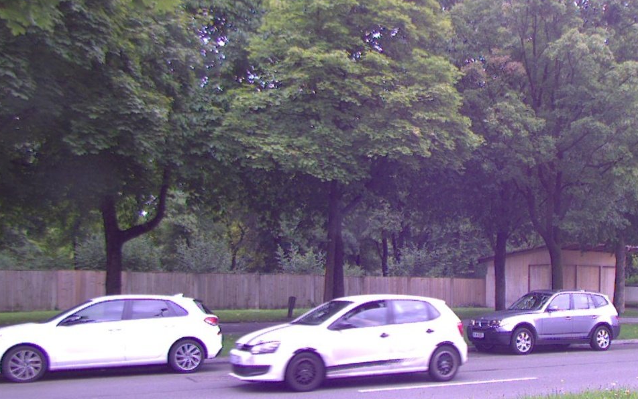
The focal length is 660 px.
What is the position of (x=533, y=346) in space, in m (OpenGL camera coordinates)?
(5.56, -3.64, -16.39)

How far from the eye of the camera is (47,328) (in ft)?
40.5

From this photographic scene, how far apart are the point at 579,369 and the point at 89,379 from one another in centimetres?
860

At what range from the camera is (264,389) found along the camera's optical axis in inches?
382

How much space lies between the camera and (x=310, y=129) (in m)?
16.1

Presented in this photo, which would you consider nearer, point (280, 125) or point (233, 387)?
point (233, 387)

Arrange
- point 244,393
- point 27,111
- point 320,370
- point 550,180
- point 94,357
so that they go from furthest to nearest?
1. point 550,180
2. point 27,111
3. point 94,357
4. point 320,370
5. point 244,393

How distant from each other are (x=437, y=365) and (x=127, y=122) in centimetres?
716

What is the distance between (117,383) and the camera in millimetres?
10627

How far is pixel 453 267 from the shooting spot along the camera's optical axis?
47.8m

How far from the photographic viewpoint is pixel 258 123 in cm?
1637

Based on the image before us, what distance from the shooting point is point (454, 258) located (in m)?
42.8

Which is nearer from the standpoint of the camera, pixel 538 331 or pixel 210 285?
pixel 538 331

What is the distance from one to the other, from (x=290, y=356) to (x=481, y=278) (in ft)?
108

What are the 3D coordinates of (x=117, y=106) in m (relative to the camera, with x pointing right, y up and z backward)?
(-3.55, 1.55, -13.05)

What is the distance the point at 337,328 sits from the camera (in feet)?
33.7

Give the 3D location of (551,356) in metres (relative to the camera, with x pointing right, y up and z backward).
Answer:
(5.15, -3.31, -13.86)

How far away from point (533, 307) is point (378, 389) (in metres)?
8.10

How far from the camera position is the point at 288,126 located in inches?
650

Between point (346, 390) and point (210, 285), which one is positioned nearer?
point (346, 390)

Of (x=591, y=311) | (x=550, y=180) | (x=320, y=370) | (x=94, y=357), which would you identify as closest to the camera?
(x=320, y=370)

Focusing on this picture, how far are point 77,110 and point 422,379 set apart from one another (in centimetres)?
928

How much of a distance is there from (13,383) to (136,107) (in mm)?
5048
